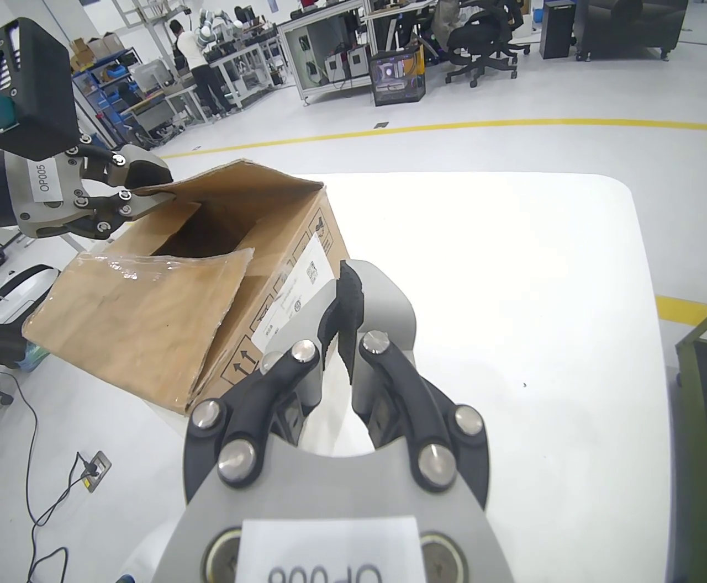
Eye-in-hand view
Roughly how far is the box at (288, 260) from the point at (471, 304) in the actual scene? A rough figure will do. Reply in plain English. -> The segment joining the box at (288, 260) and the point at (471, 304) has a length of 0.2 metres.
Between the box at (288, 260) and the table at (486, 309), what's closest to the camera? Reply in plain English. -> Of the table at (486, 309) and the box at (288, 260), the one nearer the lens is the box.
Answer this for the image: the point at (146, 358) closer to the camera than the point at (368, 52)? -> Yep.
